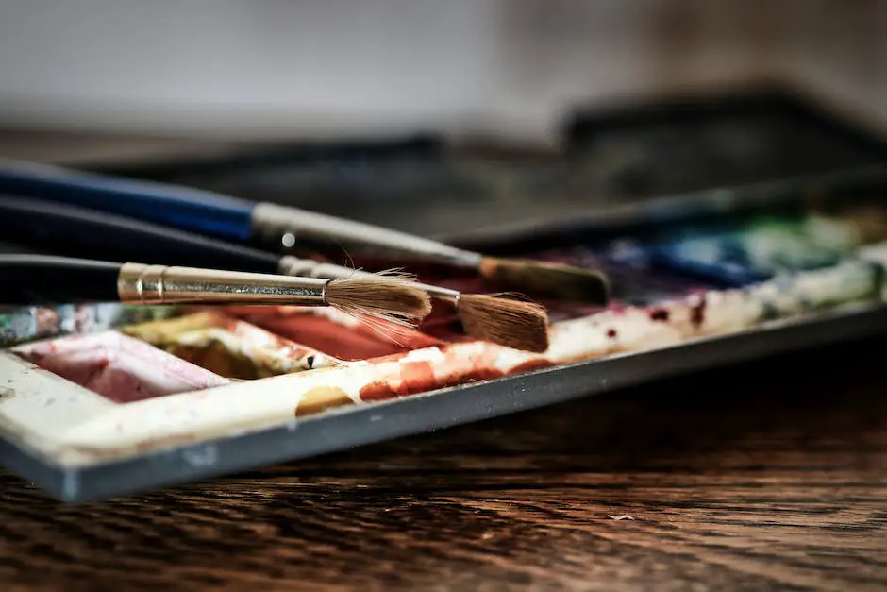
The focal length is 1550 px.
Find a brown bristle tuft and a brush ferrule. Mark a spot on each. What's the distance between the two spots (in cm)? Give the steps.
Brown bristle tuft: pixel (545, 280), depth ~ 22.2 cm
Brush ferrule: pixel (356, 235), depth ~ 23.9 cm
Offset across the image ~ 2.9 cm
Depth offset = 23.9 - 22.2 = 1.7 cm
Distance = sqrt(offset across the image**2 + depth offset**2) = sqrt(2.9**2 + 1.7**2) = 3.4 cm
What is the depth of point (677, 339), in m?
0.22
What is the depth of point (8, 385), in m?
0.19
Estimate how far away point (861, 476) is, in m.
0.21
